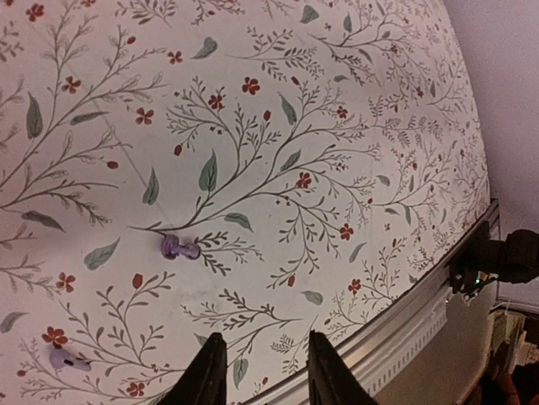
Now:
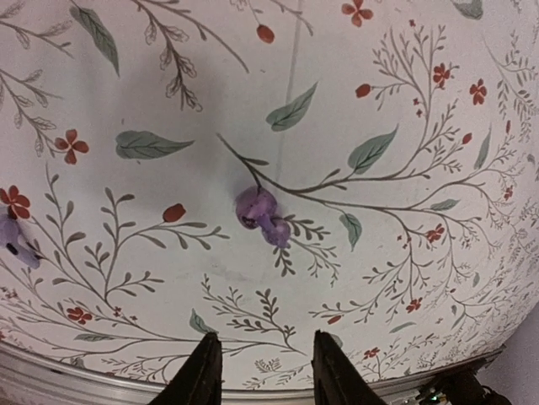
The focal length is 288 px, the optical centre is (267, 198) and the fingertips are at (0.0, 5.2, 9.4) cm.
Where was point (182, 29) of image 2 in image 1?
[77, 191]
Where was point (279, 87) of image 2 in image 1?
[137, 183]
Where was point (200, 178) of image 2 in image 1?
[135, 252]
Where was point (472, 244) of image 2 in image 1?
[347, 163]
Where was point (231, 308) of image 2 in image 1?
[215, 317]
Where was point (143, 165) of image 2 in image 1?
[105, 267]
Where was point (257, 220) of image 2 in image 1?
[178, 253]
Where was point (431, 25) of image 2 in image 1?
[188, 83]
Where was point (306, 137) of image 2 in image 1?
[168, 195]
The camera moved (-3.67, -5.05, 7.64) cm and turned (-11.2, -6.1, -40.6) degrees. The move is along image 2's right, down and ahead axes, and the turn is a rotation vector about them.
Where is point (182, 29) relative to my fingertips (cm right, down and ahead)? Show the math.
Match in image 1: (77, 191)
Lens distortion: too large to triangulate
Depth by eye ≈ 9.1 cm
Right of the camera ≈ -3.1 cm
Down from the camera ≈ -6.2 cm
Offset = (right, down, depth) - fingertips = (-3.1, -6.2, 9.1) - (0.0, 5.2, 9.4) = (-3.1, -11.4, -0.3) cm
Is that point where the fingertips would close? no
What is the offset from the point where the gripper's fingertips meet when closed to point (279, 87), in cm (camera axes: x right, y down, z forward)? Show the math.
Match in image 1: (137, 183)
Lens distortion: too large to triangulate
Depth by eye ≈ 10.9 cm
Right of the camera ≈ 0.5 cm
Down from the camera ≈ -4.4 cm
Offset = (right, down, depth) - fingertips = (0.5, -4.4, 10.9) - (0.0, 5.2, 9.4) = (0.5, -9.6, 1.5) cm
Is that point where the fingertips would close? no
